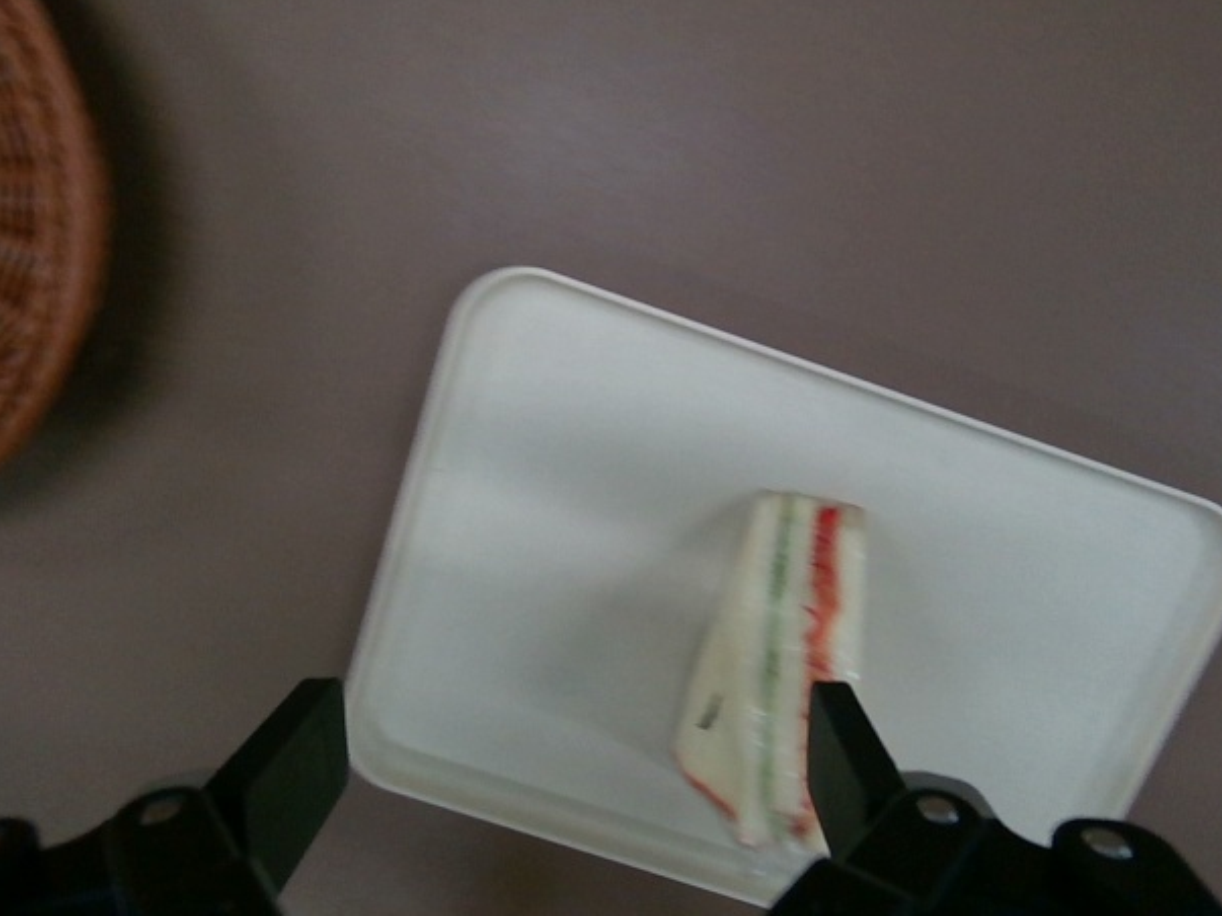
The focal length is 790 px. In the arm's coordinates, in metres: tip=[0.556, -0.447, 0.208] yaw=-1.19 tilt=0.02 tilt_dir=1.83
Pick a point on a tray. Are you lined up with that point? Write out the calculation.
Tray: at (533, 552)
Going straight down, the gripper lands at: (624, 480)
Offset right in the image ≈ -0.044 m
Offset up in the image ≈ -0.034 m
Image right, in the arm's axes = (cos(yaw), sin(yaw)) = (cos(-1.19), sin(-1.19)) = (0.372, -0.928)
Image up, in the arm's axes = (-sin(yaw), cos(yaw)) = (0.928, 0.372)
Move = offset right × image right + offset up × image up = -0.044 × (0.372, -0.928) + (-0.034) × (0.928, 0.372) = (-0.048, 0.028) m
New position = tip + move = (0.556, -0.447) + (-0.048, 0.028) = (0.508, -0.419) m
Length of the move = √((-0.048)² + 0.028²) = 0.056 m
Lined up (within 0.02 m)? 0.056 ≥ 0.02, so no
